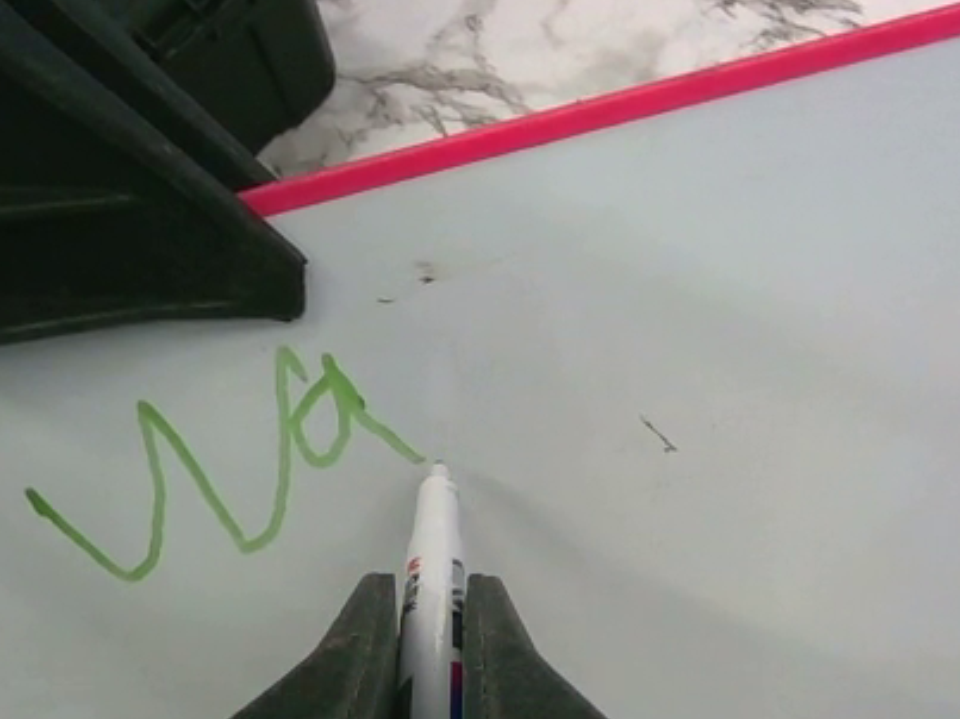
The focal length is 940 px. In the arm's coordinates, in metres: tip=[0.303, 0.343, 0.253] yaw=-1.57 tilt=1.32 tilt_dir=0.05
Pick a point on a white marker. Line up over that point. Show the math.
White marker: at (437, 577)
Going straight down, the gripper lands at: (439, 600)
Gap right in the picture ≈ 0.001 m
Gap up in the picture ≈ 0.002 m
Picture right, in the arm's axes = (cos(yaw), sin(yaw)) = (cos(-1.57), sin(-1.57)) = (0.001, -1.000)
Picture up, in the arm's axes = (-sin(yaw), cos(yaw)) = (1.000, 0.001)
Move = gap right × picture right + gap up × picture up = 0.001 × (0.001, -1.000) + 0.002 × (1.000, 0.001) = (0.002, -0.001) m
Target = tip + move = (0.303, 0.343) + (0.002, -0.001) = (0.305, 0.342) m
Distance to move = √(0.002² + (-0.001)²) = 0.002 m
Lined up before the move (within 0.02 m)? 0.002 < 0.02, so yes
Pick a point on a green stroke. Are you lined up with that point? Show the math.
Green stroke: at (332, 386)
Going straight down, the gripper lands at: (439, 600)
Gap right in the picture ≈ -0.027 m
Gap up in the picture ≈ 0.054 m
Picture right, in the arm's axes = (cos(yaw), sin(yaw)) = (cos(-1.57), sin(-1.57)) = (0.001, -1.000)
Picture up, in the arm's axes = (-sin(yaw), cos(yaw)) = (1.000, 0.001)
Move = gap right × picture right + gap up × picture up = -0.027 × (0.001, -1.000) + 0.054 × (1.000, 0.001) = (0.054, 0.027) m
Target = tip + move = (0.303, 0.343) + (0.054, 0.027) = (0.357, 0.370) m
Distance to move = √(0.054² + 0.027²) = 0.060 m
Lined up (within 0.02 m)? 0.060 ≥ 0.02, so no
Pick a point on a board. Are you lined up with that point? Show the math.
Board: at (818, 386)
Going straight down, the gripper lands at: (439, 600)
Gap right in the picture ≈ 0.073 m
Gap up in the picture ≈ 0.055 m
Picture right, in the arm's axes = (cos(yaw), sin(yaw)) = (cos(-1.57), sin(-1.57)) = (0.001, -1.000)
Picture up, in the arm's axes = (-sin(yaw), cos(yaw)) = (1.000, 0.001)
Move = gap right × picture right + gap up × picture up = 0.073 × (0.001, -1.000) + 0.055 × (1.000, 0.001) = (0.055, -0.073) m
Target = tip + move = (0.303, 0.343) + (0.055, -0.073) = (0.358, 0.270) m
Distance to move = √(0.055² + (-0.073)²) = 0.091 m
Lined up (within 0.02 m)? 0.091 ≥ 0.02, so no
